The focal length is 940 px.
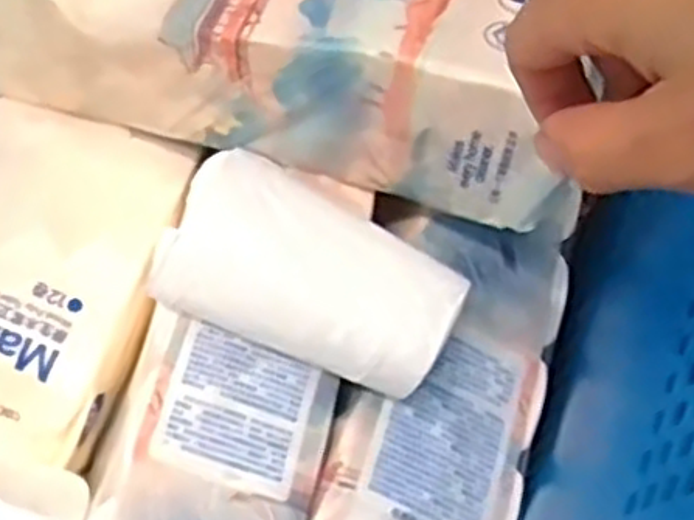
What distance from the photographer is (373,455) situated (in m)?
0.453

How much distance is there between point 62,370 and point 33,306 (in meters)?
0.038

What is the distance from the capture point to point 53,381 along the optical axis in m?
0.474

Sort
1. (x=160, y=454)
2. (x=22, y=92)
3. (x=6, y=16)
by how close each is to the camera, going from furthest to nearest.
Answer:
1. (x=22, y=92)
2. (x=6, y=16)
3. (x=160, y=454)

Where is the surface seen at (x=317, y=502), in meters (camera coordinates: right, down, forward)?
(-0.015, 0.112, 0.446)

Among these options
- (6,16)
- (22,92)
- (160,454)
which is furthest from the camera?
(22,92)

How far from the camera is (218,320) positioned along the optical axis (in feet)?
1.444

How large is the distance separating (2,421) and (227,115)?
0.200 m

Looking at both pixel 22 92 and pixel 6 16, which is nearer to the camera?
pixel 6 16

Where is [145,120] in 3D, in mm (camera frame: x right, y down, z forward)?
(-114, -79, 521)

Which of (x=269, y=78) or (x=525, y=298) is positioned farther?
(x=525, y=298)

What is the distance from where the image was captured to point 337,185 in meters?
0.500

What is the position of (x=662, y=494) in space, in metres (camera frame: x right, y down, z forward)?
(0.089, 0.067, 0.292)

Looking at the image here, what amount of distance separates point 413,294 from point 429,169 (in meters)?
0.069

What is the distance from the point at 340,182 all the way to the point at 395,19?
0.094m

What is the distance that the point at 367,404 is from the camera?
1.509 ft

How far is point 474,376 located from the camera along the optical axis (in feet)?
1.612

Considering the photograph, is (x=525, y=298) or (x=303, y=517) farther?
(x=525, y=298)

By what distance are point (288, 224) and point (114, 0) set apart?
0.147m

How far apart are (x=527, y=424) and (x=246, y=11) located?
249mm

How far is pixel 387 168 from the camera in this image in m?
0.478

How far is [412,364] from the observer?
1.414ft

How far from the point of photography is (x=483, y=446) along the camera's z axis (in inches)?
18.94
